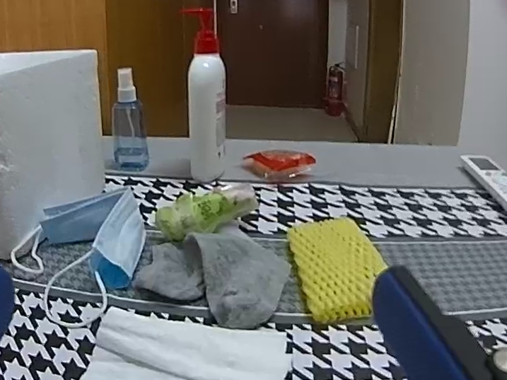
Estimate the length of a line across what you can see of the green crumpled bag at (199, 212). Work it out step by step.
Physical size ~ 9.3 cm
Edge pixels: (153, 225), (255, 198)
Size in pixels = sqrt((255 - 153)**2 + (225 - 198)**2) = 106 px
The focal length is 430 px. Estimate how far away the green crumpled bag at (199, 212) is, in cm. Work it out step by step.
Distance from the camera = focal length * physical size / size in pixels = 430 * 9.3 / 106 = 37.7 cm
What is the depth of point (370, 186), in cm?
48.1
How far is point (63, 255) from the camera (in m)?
0.359
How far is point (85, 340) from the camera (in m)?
0.258
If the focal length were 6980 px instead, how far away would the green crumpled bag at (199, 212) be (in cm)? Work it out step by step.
Distance from the camera = focal length * physical size / size in pixels = 6980 * 9.3 / 106 = 612.4 cm
